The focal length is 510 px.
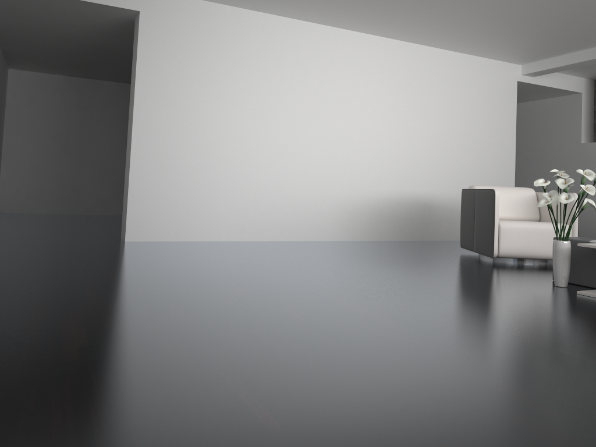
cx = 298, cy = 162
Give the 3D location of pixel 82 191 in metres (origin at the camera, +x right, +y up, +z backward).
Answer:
(-3.56, -0.49, -8.48)

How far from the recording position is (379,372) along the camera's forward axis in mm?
1652

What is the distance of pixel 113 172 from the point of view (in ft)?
28.6

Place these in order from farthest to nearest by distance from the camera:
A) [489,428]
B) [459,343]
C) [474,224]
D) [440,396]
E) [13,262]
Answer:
[474,224]
[13,262]
[459,343]
[440,396]
[489,428]

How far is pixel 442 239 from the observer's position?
6631mm

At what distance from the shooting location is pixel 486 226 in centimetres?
465

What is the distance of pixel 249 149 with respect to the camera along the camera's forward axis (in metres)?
5.53

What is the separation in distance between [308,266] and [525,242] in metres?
2.02

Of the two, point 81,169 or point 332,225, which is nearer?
point 332,225

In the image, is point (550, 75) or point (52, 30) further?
point (550, 75)

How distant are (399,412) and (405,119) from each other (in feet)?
17.5

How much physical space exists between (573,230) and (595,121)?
4.28m

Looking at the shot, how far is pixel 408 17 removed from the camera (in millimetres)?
5572

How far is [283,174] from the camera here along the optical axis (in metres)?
5.68

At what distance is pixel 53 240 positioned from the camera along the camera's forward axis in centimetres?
479

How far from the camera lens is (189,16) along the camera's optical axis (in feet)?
17.3

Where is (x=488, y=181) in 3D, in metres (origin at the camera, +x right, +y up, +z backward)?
(2.60, -0.27, -7.01)

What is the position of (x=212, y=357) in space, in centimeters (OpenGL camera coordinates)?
(-29, -66, -172)

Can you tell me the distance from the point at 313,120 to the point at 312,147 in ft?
1.03

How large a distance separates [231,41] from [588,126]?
583 centimetres

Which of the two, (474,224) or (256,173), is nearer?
(474,224)

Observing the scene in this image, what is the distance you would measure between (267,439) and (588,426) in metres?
0.83

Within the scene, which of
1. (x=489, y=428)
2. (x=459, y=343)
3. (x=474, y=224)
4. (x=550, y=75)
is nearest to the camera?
(x=489, y=428)
